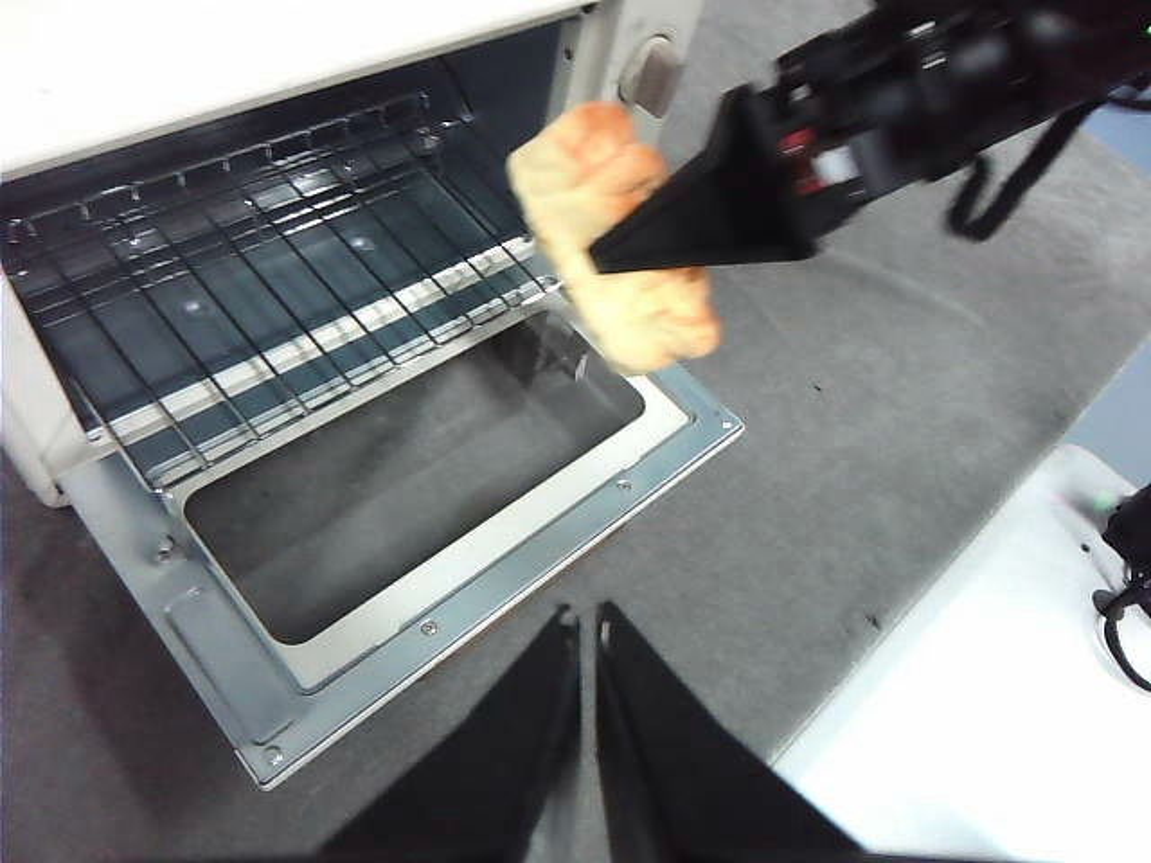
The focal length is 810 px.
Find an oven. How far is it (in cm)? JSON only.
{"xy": [306, 378], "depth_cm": 40.7}
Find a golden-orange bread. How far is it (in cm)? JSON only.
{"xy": [581, 175], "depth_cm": 31.5}
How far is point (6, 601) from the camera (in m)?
0.36
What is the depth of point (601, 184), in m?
0.31
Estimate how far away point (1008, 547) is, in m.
0.50
